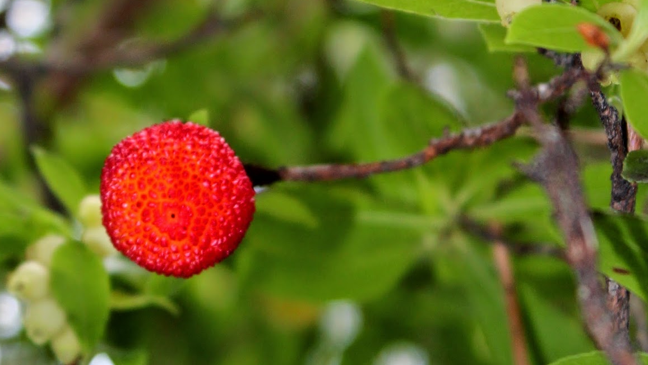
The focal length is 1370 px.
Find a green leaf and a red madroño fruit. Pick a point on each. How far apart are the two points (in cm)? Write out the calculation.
Green leaf: at (328, 243), depth ≈ 27.2 cm
Red madroño fruit: at (175, 198), depth ≈ 19.6 cm
Difference across the image ≈ 2.7 cm
Depth difference = 27.2 - 19.6 = 7.6 cm
Total distance = √(difference across the image² + depth difference²) = √(2.7² + 7.6²) = 8.1 cm
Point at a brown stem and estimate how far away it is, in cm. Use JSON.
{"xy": [619, 318], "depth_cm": 17.2}
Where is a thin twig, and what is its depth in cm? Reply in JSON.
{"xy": [432, 146], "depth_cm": 19.7}
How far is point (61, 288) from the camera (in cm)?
21.8
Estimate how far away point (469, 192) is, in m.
0.27
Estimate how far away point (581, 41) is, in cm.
17.0
